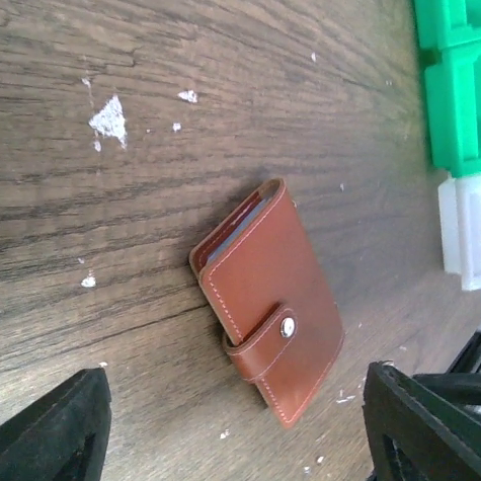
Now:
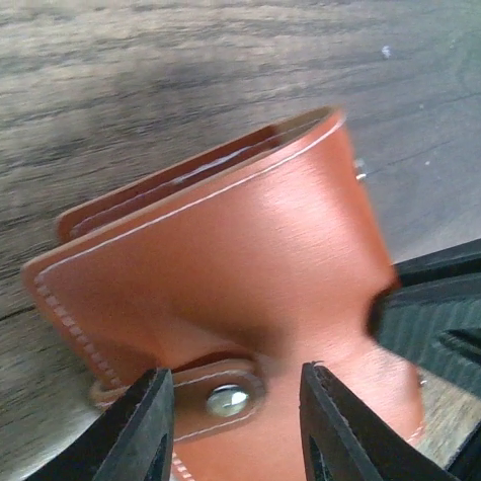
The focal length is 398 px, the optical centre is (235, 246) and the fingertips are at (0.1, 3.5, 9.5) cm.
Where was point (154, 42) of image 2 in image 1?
[231, 174]
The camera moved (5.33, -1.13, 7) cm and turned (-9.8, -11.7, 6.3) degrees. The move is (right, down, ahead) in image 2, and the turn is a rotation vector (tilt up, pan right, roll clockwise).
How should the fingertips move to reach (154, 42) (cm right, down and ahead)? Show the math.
In image 1: (231, 174)
Lens distortion: small
Corrected for the turn = (231, 174) rotated by (9.8, 11.7, -6.3) degrees = (303, 95)
Disparity in x = 303 - 154 = 149 px
Pixels from centre = 303 - 235 = 68 px
Depth = (focal length × move right - pixels from centre × move ahead) / disparity = (398 × 5.33 - 68 × 7) / 149 = (2121.34 - 476) / 149 = 1645.34 / 149 = 11.0 cm
Right of the camera = (x - centre x) × depth / focal length = (154 - 235) × 11.0 / 398 = -2.2 cm
Down from the camera = (y - centre y) × depth / focal length = (42 - 246) × 11.0 / 398 = -5.6 cm
Offset = (right, down, depth) - fingertips = (-2.2, -5.6, 11.0) - (0.1, 3.5, 9.5) = (-2.3, -9.1, 1.5) cm
Between the fingers? no
